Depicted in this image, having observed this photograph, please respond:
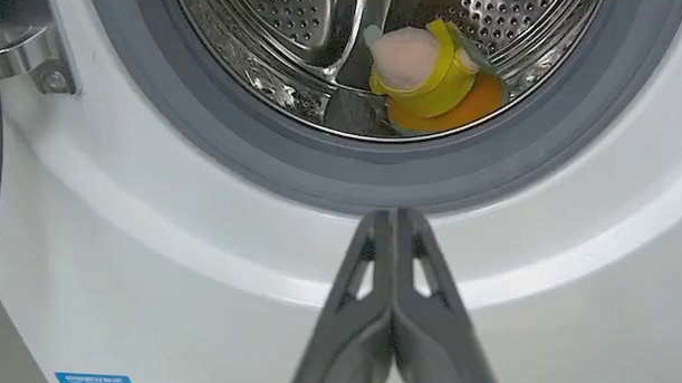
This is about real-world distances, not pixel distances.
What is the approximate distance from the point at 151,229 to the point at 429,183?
0.20m

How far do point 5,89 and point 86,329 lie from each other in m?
0.21

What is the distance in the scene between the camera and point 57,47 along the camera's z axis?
34.2 centimetres

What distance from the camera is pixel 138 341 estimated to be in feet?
1.55

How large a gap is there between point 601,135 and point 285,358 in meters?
0.31

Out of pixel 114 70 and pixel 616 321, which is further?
pixel 616 321

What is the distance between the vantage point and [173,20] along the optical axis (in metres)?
0.38

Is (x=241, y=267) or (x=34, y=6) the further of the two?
(x=241, y=267)

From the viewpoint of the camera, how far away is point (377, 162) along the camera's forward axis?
425 millimetres

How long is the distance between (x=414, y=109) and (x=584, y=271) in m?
0.28

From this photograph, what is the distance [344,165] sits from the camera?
410 mm

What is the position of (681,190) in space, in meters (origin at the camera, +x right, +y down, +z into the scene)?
(0.225, -0.001, 0.337)

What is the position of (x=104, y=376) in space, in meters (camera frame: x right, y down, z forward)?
(-0.210, 0.166, 0.507)

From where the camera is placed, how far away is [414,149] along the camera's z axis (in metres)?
0.43

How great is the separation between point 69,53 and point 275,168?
140mm

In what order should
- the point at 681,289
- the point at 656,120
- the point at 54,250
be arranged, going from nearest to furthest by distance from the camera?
1. the point at 656,120
2. the point at 681,289
3. the point at 54,250

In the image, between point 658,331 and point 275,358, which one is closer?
point 658,331

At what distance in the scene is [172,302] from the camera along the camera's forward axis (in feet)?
1.44

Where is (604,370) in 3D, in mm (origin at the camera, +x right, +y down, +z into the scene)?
(220, 151, 433)

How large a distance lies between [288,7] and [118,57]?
36.7 cm

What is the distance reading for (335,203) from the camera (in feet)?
1.28

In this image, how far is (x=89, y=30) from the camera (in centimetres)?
34.0

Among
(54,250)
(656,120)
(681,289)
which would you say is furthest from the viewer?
(54,250)
